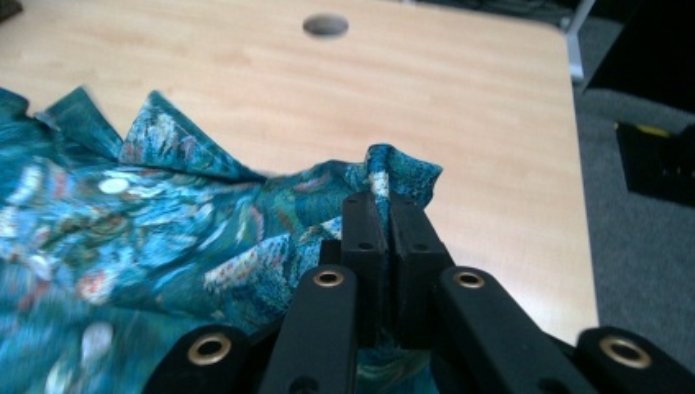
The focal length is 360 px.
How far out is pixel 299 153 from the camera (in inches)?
10.54

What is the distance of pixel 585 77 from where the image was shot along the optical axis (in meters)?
1.378

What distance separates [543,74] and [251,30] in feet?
0.965

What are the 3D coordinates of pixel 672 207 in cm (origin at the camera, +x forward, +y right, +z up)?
(103.3, 95.2, -3.2)

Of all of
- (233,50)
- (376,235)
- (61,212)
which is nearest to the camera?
(376,235)

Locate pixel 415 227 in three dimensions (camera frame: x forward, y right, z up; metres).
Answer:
(0.087, 0.017, -0.007)

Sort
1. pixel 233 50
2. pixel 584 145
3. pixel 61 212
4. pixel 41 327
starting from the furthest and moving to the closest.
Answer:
pixel 584 145 > pixel 233 50 > pixel 61 212 > pixel 41 327

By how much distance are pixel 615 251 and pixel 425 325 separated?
3.660ft

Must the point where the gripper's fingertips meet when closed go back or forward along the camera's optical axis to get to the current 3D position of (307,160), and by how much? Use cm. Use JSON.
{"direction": "forward", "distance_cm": 15.2}

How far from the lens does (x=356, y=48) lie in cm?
35.6

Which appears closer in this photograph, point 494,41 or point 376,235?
point 376,235

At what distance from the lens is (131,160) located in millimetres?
250

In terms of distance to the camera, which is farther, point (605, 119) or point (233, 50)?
point (605, 119)

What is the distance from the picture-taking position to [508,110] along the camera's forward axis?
0.994ft

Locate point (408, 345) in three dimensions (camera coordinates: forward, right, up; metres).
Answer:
(0.079, 0.014, -0.033)

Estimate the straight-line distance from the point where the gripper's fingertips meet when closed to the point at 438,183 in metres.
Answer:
0.152

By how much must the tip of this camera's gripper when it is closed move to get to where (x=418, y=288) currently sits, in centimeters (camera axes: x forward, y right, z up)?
(-3.6, 0.7, -1.3)

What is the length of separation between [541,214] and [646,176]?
3.803ft

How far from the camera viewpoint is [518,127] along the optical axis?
290mm

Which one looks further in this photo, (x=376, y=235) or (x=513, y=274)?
(x=513, y=274)

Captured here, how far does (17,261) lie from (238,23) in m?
0.295

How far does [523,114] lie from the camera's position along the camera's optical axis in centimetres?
30.0

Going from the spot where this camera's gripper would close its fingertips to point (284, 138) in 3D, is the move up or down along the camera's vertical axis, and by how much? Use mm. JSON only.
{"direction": "up", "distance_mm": 52}

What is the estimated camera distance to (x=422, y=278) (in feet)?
0.249

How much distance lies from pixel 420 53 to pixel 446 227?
0.665 feet

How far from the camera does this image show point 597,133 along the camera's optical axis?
1.210 metres

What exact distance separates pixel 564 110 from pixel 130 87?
378 millimetres
